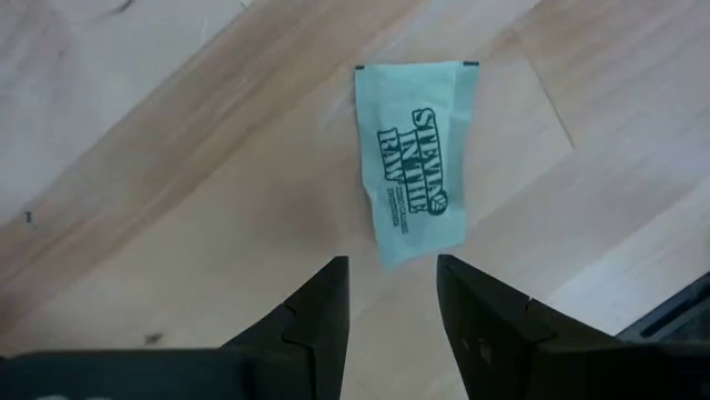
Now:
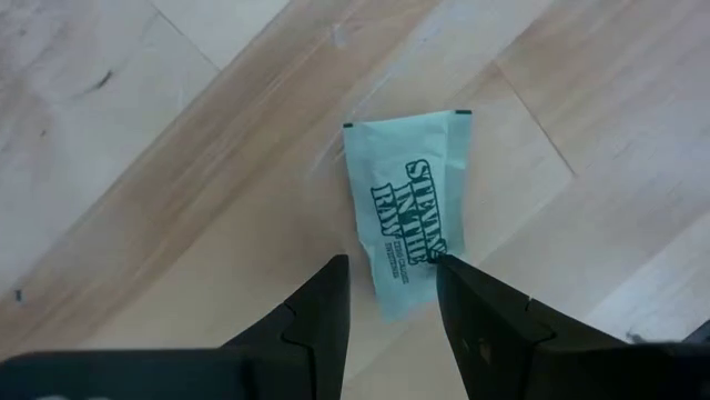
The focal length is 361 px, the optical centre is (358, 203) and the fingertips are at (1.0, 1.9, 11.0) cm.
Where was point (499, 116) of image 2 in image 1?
[510, 78]
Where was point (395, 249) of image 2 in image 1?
[397, 195]
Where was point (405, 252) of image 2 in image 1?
[406, 199]
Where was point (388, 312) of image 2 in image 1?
[387, 261]
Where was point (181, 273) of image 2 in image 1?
[189, 209]
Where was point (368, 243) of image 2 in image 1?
[371, 187]
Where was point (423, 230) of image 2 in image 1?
[424, 178]
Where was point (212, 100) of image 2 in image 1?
[236, 36]
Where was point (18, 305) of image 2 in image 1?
[28, 226]
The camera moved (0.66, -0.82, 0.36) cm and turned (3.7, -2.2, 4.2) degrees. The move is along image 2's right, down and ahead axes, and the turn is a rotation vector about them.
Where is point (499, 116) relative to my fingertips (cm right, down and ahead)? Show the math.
Same point in image 1: (510, 78)
Lens distortion: small
Corrected for the turn = (510, 78) rotated by (-3.7, 2.2, -4.2) degrees = (514, 91)
Shift in y = 91 − 116 = -25 px
Pixels from centre = 91 − 203 = -112 px
Depth = (focal length × move down − pixels from centre × move ahead) / shift = (361 × (-0.82) − (-112) × 0.36) / (-25) = (-296.02 − (-40.32)) / (-25) = -255.7 / (-25) = 10.2 cm
Right of the camera = (x − centre x) × depth / focal length = (499 − 358) × 10.2 / 361 = 4.0 cm
Down from the camera = (y − centre y) × depth / focal length = (116 − 203) × 10.2 / 361 = -2.5 cm
Offset = (right, down, depth) − fingertips = (4.0, -2.5, 10.2) − (1.0, 1.9, 11.0) = (3.0, -4.4, -0.8) cm
Between the fingers? no
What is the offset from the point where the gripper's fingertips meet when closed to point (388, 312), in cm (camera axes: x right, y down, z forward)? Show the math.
Same point in image 1: (387, 261)
Lens distortion: small
Corrected for the turn = (387, 261) rotated by (-3.7, 2.2, -4.2) degrees = (407, 283)
Shift in y = 283 − 312 = -29 px
Pixels from centre = 283 − 203 = 80 px
Depth = (focal length × move down − pixels from centre × move ahead) / shift = (361 × (-0.82) − 80 × 0.36) / (-29) = (-296.02 − 28.8) / (-29) = -324.82 / (-29) = 11.2 cm
Right of the camera = (x − centre x) × depth / focal length = (388 − 358) × 11.2 / 361 = 0.9 cm
Down from the camera = (y − centre y) × depth / focal length = (312 − 203) × 11.2 / 361 = 3.4 cm
Offset = (right, down, depth) − fingertips = (0.9, 3.4, 11.2) − (1.0, 1.9, 11.0) = (-0.1, 1.5, 0.2) cm
Between the fingers? maybe
